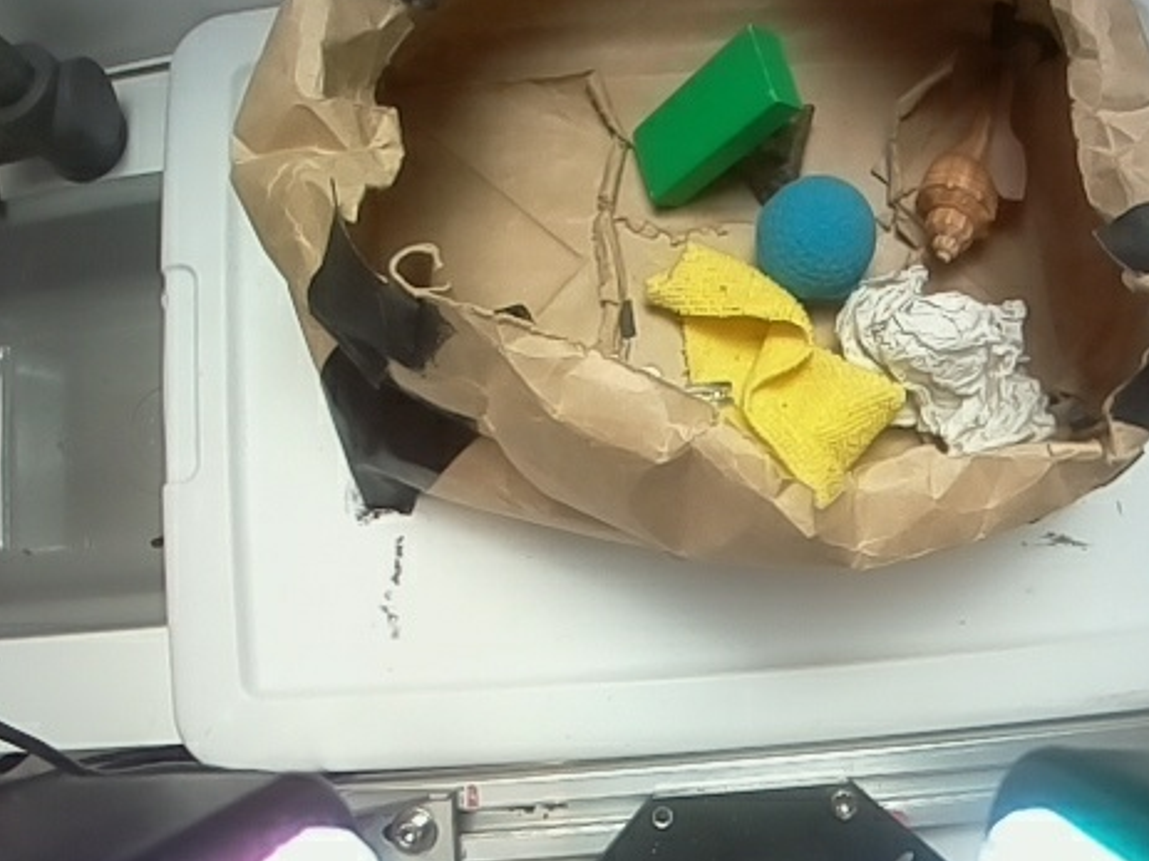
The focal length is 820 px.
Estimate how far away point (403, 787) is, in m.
0.282
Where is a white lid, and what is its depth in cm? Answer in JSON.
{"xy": [720, 599], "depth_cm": 28.6}
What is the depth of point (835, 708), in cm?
28.2
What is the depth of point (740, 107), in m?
0.268
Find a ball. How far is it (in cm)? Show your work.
Pixel: (817, 234)
Opposite edges: (781, 286), (853, 185)
Apparent span = √((853 − 781)² + (286 − 185)²) = 124 px
True span ≈ 4.1 cm
Distance = focal length × true span ÷ apparent span = 820 × 4.1 ÷ 124 = 27.1 cm
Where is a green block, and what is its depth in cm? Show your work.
Pixel: (720, 112)
Opposite edges: (645, 188), (785, 58)
Apparent span = √((785 − 645)² + (188 − 58)²) = 191 px
True span ≈ 6.4 cm
Distance = focal length × true span ÷ apparent span = 820 × 6.4 ÷ 191 = 27.5 cm
